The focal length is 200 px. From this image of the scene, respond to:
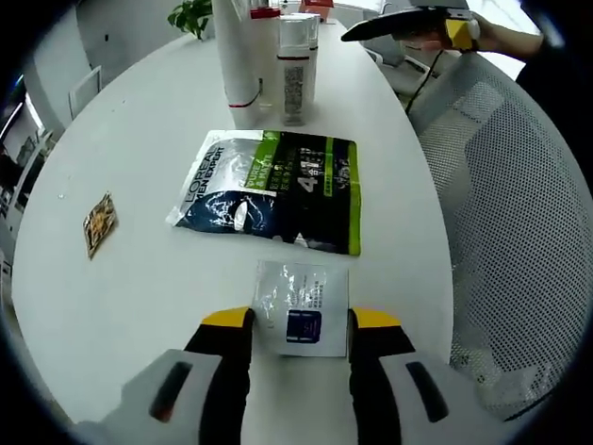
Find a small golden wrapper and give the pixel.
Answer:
(98, 223)

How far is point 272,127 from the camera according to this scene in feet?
0.66

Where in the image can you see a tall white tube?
(236, 51)

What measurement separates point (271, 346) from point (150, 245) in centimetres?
13.0

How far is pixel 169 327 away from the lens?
11.3cm

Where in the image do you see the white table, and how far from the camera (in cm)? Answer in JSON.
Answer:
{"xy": [143, 155], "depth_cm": 18.8}

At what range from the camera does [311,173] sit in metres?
0.17

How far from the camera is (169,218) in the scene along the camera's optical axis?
151mm

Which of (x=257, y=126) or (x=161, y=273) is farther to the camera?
(x=257, y=126)

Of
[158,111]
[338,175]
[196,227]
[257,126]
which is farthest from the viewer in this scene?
[158,111]

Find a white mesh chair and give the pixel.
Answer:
[520, 211]

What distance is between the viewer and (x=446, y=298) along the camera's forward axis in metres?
0.13

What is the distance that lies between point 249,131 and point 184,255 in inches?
5.49

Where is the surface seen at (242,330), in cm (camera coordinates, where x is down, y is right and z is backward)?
(5.1, -2.5, -8.2)

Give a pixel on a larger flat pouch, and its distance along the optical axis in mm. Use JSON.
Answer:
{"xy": [271, 191], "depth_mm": 159}

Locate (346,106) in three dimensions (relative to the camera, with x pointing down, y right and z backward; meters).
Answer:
(-0.156, 0.067, -0.229)

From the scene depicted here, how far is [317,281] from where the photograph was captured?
0.13 m

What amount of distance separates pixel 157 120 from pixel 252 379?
1.117ft

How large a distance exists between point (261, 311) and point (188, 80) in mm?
429

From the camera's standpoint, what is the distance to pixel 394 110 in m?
0.24

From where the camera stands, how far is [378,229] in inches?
6.01

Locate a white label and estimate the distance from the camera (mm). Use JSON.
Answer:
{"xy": [296, 64], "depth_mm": 133}
